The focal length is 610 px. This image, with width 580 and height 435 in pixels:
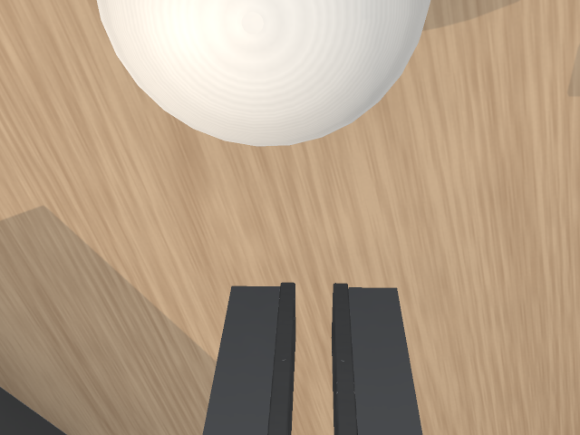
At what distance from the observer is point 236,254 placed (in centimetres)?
15.4

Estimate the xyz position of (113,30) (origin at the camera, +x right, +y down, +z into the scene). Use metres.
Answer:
(-0.024, -0.026, 0.085)

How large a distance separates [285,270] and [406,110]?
51mm

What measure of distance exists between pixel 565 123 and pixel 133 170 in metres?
0.098

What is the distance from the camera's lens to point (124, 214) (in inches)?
5.85

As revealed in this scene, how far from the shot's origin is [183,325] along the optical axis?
0.548ft

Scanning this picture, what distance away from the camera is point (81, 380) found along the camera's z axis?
0.179 meters

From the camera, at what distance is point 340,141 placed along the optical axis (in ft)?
0.449

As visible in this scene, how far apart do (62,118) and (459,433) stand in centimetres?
14.5

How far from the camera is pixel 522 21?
122mm

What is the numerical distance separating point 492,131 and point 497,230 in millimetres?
27

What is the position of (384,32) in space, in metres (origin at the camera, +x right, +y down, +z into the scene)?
(0.012, -0.024, 0.080)

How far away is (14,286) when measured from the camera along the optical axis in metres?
0.161

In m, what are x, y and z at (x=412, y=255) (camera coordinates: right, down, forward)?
(0.031, 0.009, 0.153)

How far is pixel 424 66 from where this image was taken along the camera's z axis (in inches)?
5.01

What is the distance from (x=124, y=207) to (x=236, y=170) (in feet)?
0.096

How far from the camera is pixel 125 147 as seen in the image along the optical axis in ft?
0.457
